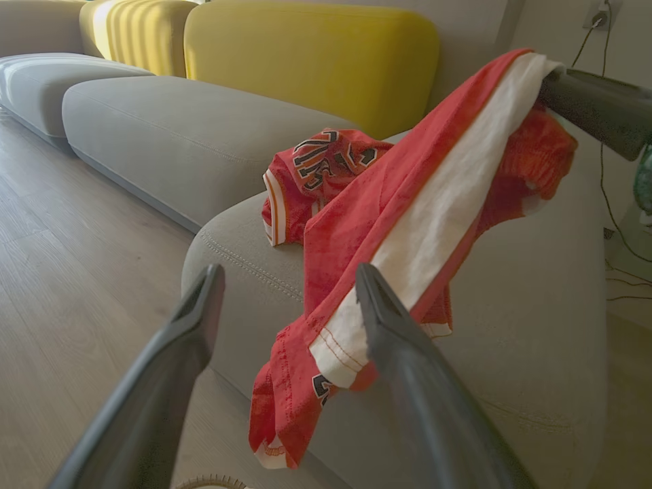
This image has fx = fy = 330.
Which one is closer to the lens, the surface at [13, 79] or the surface at [426, 202], in this image? surface at [426, 202]
Which is nearer to us in this shot, the surface at [185, 44] or the surface at [37, 87]? surface at [37, 87]
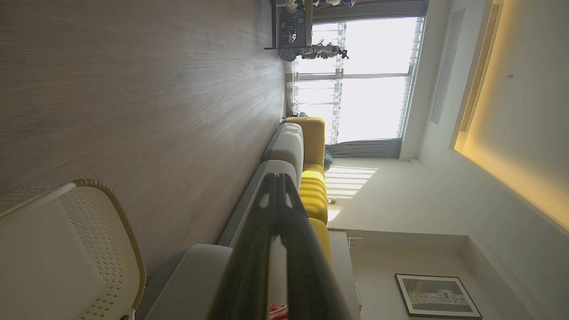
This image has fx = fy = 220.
Which one is closer to the lens, the grey seat at [191, 275] or the basket at [89, 235], in this image? basket
Which is nearer to us in this shot, the surface at [197, 214] or the surface at [449, 34]? surface at [197, 214]
